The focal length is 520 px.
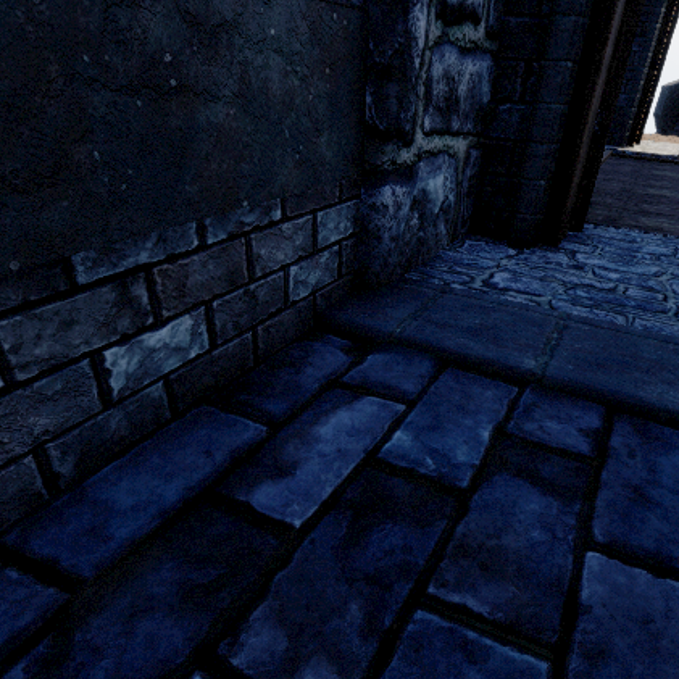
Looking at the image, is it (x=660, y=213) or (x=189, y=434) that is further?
(x=660, y=213)

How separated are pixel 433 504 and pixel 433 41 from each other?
1.85m

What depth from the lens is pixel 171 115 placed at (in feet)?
4.27

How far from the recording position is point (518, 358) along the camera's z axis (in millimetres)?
1790

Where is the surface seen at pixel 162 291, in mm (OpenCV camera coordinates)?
(-445, -111, 1388)

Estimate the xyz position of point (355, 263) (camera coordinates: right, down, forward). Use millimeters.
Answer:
(80, -310, 2300)

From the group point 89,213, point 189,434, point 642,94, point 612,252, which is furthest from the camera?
point 642,94

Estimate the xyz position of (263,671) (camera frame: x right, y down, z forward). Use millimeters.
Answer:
(-132, 581, 842)

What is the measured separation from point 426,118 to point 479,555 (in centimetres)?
188

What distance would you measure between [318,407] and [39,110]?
96 cm

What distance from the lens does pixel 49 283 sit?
113 centimetres

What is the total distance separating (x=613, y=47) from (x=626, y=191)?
7.81 ft

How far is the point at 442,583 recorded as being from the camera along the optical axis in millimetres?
1005

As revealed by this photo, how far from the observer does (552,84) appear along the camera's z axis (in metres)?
2.73

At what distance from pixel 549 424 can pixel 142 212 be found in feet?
4.08

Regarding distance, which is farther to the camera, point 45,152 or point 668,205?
point 668,205

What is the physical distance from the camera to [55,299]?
1143 millimetres

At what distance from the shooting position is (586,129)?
2.90 meters

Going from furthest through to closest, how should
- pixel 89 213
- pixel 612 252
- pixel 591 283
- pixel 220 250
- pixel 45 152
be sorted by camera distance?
pixel 612 252
pixel 591 283
pixel 220 250
pixel 89 213
pixel 45 152

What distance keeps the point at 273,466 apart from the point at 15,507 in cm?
57

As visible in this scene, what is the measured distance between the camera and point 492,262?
2826 millimetres

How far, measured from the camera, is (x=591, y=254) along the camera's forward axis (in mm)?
3060

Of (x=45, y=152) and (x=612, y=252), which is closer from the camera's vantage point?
(x=45, y=152)
